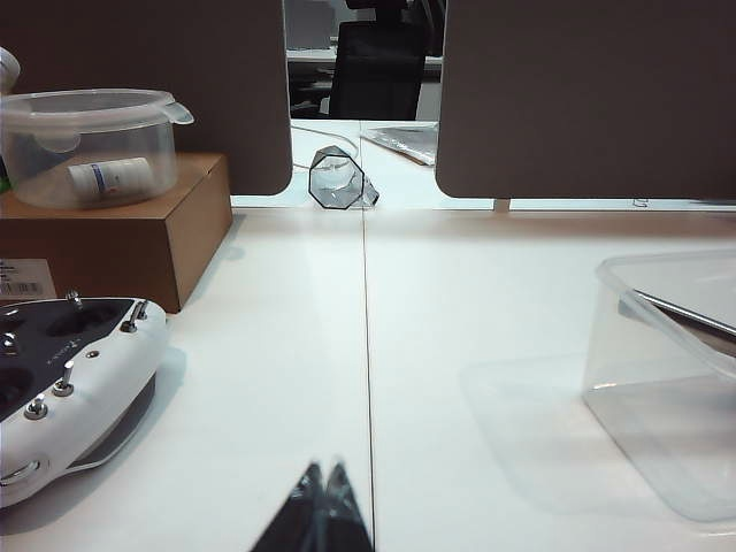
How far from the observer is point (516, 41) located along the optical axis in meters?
0.633

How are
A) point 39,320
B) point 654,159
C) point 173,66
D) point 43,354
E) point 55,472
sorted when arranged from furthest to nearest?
point 654,159, point 173,66, point 39,320, point 43,354, point 55,472

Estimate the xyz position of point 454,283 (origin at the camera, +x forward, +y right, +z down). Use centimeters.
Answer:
(54.5, 8.1, 0.6)

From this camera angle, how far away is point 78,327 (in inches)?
13.99

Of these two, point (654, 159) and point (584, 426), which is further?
point (654, 159)

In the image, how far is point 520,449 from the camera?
337mm

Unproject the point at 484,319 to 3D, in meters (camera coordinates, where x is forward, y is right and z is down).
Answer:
(0.481, 0.099, 0.039)

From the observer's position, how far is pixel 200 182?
539mm

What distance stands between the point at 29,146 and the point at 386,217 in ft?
1.368

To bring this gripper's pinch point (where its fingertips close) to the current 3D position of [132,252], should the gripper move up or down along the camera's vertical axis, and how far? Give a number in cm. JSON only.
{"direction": "up", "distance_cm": 5.9}

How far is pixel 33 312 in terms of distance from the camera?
36.7 centimetres

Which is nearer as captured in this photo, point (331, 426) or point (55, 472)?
point (55, 472)

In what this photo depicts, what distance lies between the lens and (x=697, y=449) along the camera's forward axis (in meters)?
0.342

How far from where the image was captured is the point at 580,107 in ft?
2.204

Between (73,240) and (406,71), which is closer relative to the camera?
(73,240)

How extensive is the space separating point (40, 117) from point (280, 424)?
1.002 ft

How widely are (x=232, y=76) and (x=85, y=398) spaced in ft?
1.462

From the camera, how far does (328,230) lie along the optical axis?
26.29 inches

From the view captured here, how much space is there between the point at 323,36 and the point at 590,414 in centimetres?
325.6

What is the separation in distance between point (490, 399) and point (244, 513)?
18.5 cm

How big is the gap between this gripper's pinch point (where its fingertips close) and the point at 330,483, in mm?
228

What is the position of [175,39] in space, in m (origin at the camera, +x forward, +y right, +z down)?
(0.593, -0.228, -0.269)

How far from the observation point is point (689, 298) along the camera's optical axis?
1.251 ft

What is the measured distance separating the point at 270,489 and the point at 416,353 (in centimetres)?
16.9

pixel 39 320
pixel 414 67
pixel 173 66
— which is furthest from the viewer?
pixel 414 67

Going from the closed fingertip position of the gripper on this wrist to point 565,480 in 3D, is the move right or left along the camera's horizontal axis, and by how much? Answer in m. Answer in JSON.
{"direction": "right", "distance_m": 0.122}

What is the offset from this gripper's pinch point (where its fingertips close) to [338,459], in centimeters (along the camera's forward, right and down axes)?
(23.0, -1.5, 7.5)
